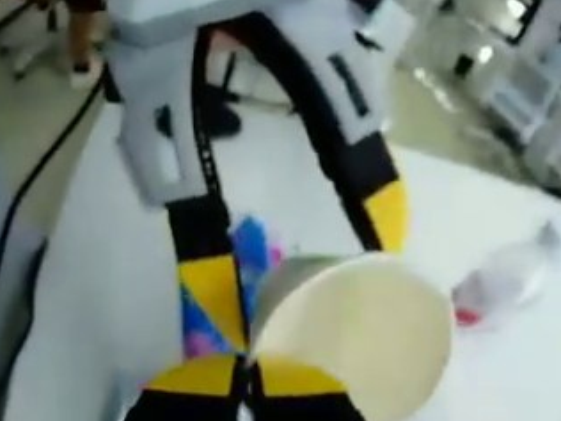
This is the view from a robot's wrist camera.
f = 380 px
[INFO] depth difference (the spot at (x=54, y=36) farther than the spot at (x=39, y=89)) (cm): 27.7
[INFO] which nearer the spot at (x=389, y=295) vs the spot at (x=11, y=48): spot at (x=389, y=295)
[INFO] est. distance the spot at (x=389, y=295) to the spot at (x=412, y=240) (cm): 33.6
